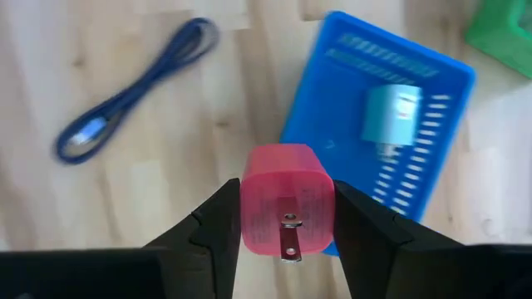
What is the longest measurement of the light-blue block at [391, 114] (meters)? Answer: Around 0.060m, longest side.
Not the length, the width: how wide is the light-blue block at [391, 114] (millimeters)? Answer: Roughly 40mm.
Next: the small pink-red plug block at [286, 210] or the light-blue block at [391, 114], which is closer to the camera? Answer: The small pink-red plug block.
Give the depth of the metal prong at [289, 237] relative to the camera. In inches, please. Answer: The metal prong at [289, 237] sits about 3.5in away.
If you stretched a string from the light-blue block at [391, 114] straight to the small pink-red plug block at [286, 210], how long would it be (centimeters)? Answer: About 14.0cm, straight-line.
